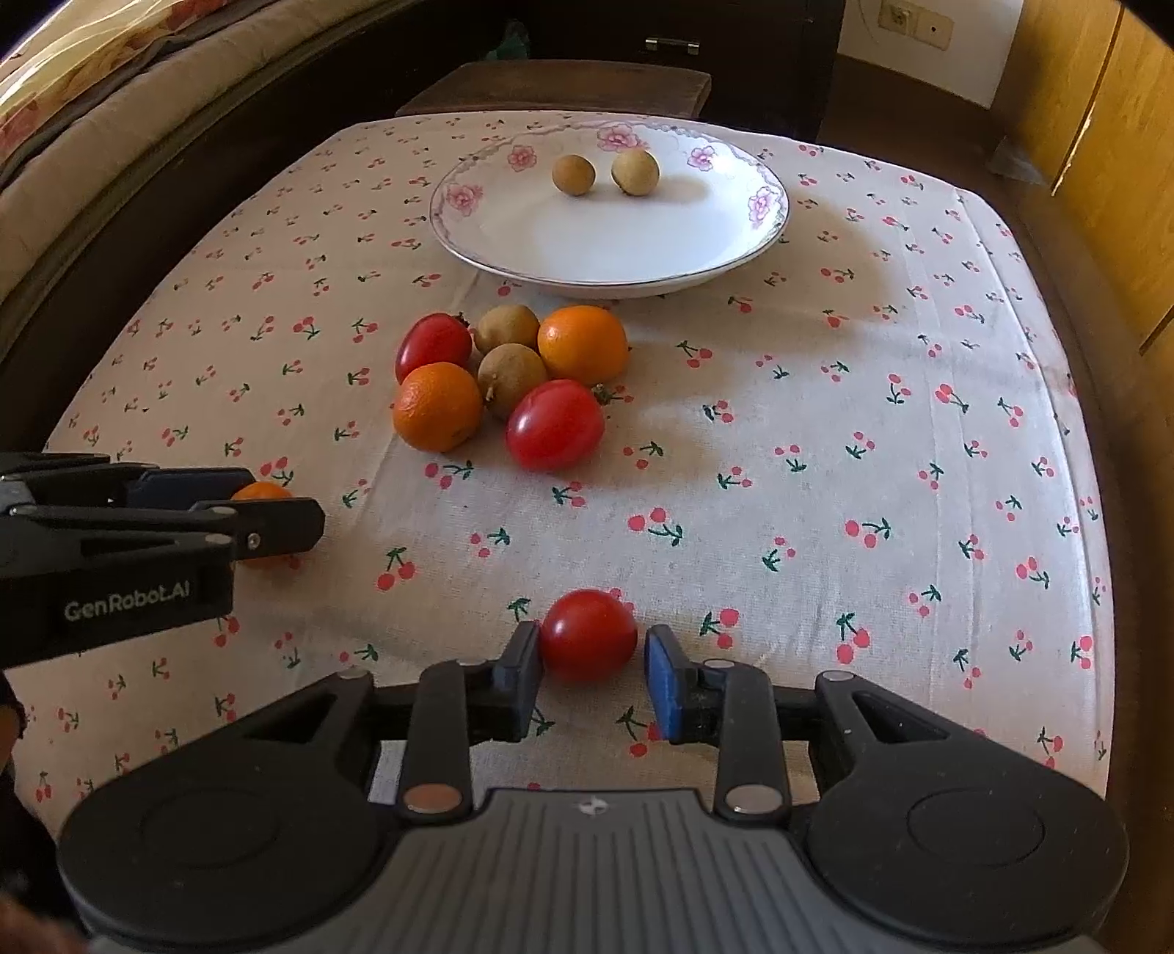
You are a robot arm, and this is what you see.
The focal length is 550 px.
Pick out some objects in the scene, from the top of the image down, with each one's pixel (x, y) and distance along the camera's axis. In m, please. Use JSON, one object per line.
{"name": "brown wooden stool", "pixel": [588, 85], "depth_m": 0.394}
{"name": "brown longan fruit", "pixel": [635, 172], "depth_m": 0.269}
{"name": "brown longan fruit", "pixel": [574, 175], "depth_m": 0.271}
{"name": "white floral plate", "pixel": [715, 207], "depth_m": 0.271}
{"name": "brown longan fruit", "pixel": [501, 325], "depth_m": 0.213}
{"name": "brown longan fruit", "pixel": [509, 371], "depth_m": 0.200}

